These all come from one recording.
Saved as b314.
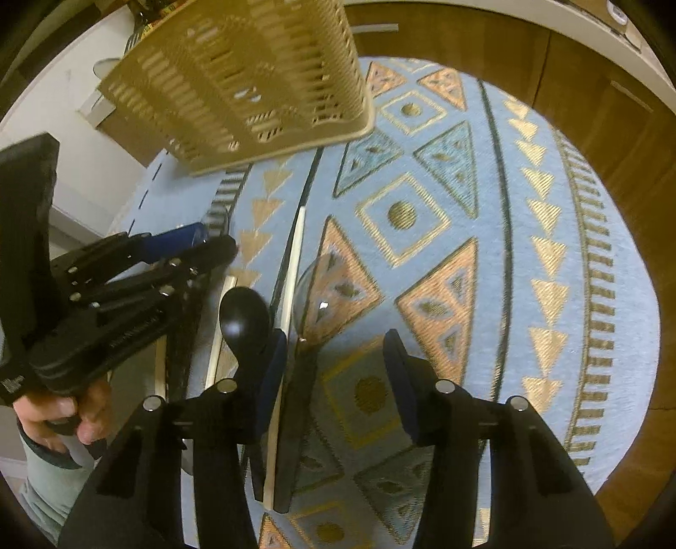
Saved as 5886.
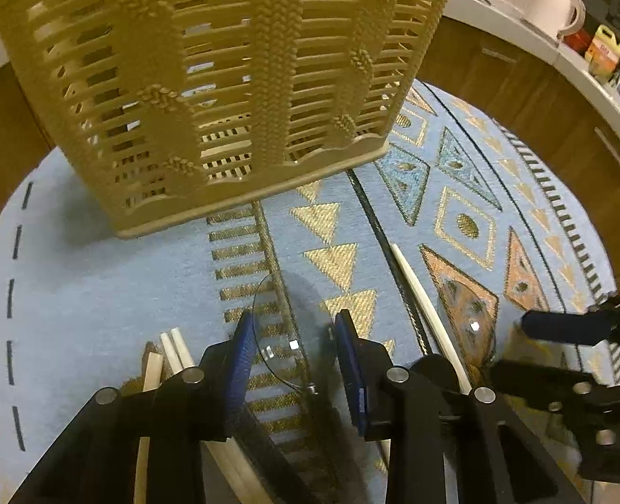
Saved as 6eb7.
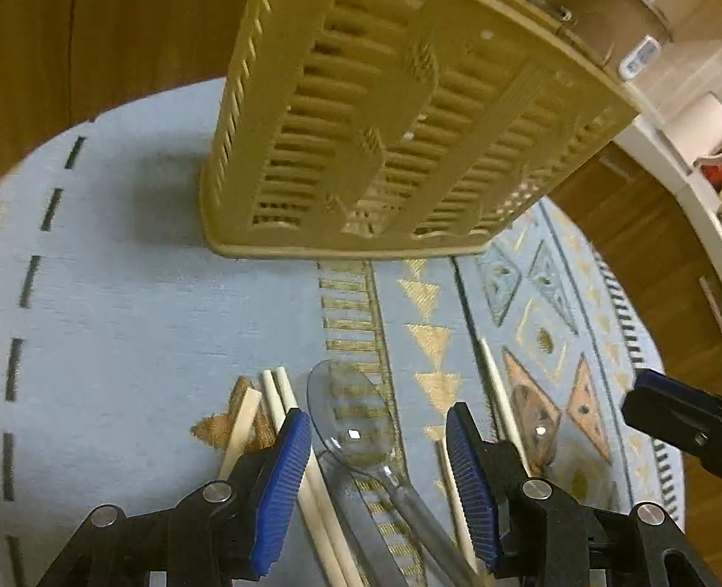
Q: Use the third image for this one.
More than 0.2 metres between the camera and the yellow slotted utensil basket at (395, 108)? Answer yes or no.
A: No
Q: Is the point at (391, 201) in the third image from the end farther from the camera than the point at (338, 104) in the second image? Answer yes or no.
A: Yes
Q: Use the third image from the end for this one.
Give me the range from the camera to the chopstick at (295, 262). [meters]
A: 0.16 metres
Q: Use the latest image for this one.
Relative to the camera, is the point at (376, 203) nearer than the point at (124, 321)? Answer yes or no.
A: No
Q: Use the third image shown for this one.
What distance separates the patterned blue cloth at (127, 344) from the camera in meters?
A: 0.14 metres
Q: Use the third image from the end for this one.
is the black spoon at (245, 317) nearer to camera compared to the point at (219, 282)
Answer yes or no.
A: Yes
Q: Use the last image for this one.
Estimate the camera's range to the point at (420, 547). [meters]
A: 0.14 metres
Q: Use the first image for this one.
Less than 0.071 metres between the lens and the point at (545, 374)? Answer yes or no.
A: No
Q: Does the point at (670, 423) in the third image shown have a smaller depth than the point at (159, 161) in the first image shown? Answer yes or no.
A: Yes
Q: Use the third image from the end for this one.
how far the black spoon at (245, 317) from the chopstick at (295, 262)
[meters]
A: 0.04 metres
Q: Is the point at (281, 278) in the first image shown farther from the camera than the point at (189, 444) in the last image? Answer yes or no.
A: Yes
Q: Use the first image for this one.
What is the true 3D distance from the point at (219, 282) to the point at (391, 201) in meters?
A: 0.13 metres
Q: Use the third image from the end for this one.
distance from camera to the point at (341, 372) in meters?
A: 0.13 metres
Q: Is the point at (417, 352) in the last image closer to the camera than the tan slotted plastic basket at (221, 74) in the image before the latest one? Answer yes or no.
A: No
